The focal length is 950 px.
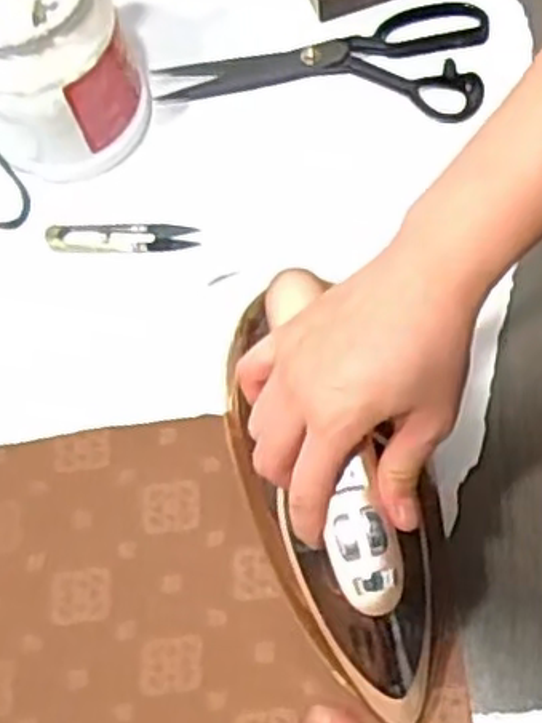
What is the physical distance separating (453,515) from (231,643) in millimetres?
156

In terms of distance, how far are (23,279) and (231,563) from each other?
1.102 ft

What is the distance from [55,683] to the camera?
0.592 meters

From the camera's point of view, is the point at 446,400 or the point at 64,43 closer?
the point at 446,400

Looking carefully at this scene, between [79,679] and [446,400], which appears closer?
[446,400]

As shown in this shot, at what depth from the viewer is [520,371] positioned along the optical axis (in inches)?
24.68

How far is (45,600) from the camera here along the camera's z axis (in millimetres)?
609

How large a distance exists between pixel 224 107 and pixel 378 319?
358 millimetres

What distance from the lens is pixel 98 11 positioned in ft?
2.029

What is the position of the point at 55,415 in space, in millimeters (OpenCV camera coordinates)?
(-170, 42, 786)

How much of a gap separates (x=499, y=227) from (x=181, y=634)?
32.6cm

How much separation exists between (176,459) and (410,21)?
0.387 meters

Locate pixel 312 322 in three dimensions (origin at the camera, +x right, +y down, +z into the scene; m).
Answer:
(0.020, -0.019, 0.456)

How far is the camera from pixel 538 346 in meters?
0.632

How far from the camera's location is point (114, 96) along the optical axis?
671 mm

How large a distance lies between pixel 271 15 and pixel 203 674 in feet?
1.669

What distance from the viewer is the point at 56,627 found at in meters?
0.600

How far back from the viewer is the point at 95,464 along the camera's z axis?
0.634 meters

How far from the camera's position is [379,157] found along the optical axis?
28.56 inches

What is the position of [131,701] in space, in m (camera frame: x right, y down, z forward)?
(-0.080, 0.200, 0.584)

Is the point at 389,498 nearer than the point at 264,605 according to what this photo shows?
Yes
